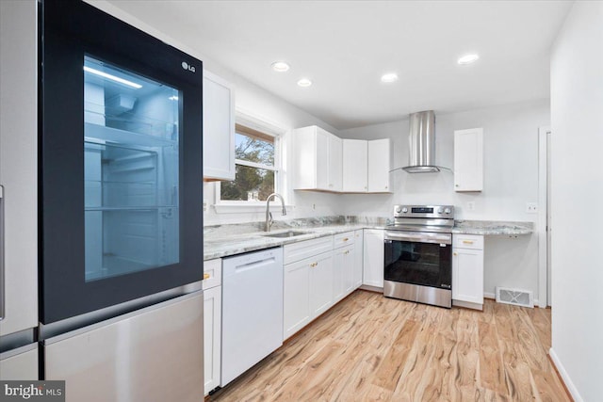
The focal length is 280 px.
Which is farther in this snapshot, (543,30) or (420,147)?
(420,147)

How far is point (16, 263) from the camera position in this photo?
65cm

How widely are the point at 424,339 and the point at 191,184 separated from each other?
8.06 ft

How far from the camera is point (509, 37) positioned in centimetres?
209

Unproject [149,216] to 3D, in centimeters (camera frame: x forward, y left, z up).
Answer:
(96, 52, -5)

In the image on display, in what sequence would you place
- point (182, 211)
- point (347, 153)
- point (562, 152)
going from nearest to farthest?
point (182, 211) → point (562, 152) → point (347, 153)

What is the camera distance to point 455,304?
3322 millimetres

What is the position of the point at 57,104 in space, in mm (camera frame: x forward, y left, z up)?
(716, 625, 246)

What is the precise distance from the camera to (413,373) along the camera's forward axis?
2.01 meters

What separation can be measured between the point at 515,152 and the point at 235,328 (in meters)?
3.84

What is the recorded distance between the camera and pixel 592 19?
57.6 inches

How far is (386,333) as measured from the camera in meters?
2.61

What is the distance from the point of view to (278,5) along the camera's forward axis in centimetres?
177

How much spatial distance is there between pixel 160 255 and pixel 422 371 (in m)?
2.01

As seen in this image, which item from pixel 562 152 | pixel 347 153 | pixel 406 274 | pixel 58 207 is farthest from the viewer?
pixel 347 153

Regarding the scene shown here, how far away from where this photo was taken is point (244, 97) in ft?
9.24

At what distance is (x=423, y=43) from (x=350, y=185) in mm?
2278

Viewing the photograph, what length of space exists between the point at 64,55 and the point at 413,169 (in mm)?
3921

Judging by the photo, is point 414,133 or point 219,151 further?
point 414,133

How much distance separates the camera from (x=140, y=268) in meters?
0.94

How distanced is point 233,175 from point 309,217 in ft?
6.37

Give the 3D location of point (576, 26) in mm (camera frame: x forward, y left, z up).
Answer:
(1677, -1645, 1044)

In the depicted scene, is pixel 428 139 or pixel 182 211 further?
pixel 428 139
